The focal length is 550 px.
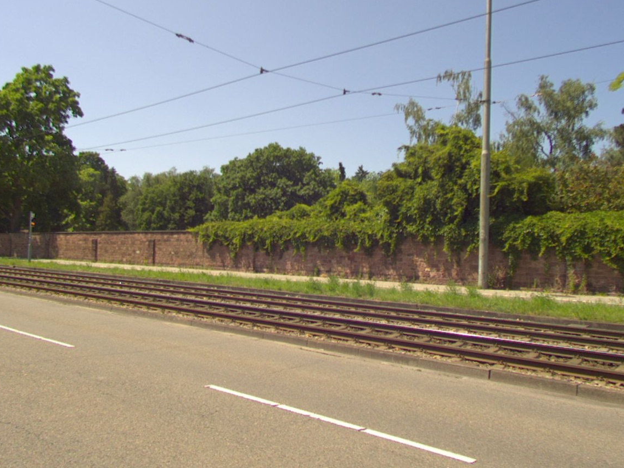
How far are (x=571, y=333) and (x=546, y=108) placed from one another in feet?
96.4

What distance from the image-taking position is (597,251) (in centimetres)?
1835

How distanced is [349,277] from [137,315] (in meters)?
11.9

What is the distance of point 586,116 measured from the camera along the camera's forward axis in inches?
1559

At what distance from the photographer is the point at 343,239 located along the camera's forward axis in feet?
78.8

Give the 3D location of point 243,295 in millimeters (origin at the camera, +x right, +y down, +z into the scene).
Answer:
(-2434, 2125, 19243)

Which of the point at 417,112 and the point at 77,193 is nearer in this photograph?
the point at 417,112

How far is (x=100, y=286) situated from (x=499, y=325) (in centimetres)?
1752

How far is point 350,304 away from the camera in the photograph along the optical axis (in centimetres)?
1662

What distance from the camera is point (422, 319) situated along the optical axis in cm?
1399

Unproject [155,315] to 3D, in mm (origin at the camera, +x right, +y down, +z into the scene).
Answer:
(-3933, 1992, 13599)

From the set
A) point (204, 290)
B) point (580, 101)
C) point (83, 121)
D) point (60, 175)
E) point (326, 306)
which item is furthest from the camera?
point (83, 121)

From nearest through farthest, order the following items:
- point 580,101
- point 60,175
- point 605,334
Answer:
point 605,334, point 580,101, point 60,175

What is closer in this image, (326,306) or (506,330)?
(506,330)

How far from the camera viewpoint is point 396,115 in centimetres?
3978

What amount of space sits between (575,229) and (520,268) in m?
2.27

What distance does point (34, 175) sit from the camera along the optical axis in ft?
143

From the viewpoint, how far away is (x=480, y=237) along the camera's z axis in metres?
20.2

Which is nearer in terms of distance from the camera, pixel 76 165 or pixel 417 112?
pixel 417 112

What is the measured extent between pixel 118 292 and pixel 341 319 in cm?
1030

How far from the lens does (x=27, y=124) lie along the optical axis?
4378cm

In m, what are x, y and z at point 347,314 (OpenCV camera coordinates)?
(0.96, 2.19, 15.43)

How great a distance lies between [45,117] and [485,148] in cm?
3824
